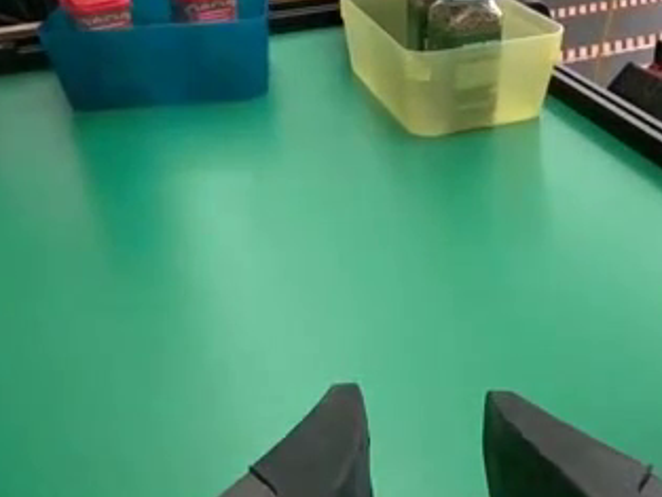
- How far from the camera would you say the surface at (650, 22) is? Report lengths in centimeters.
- approximately 318.3 centimeters
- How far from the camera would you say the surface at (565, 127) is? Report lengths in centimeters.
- approximately 51.7 centimeters
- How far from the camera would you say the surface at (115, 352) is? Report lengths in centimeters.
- approximately 34.0 centimeters
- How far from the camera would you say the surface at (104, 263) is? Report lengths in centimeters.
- approximately 40.6 centimeters
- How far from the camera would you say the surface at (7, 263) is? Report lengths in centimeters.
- approximately 41.2 centimeters
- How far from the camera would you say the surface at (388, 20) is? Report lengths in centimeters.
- approximately 63.4 centimeters
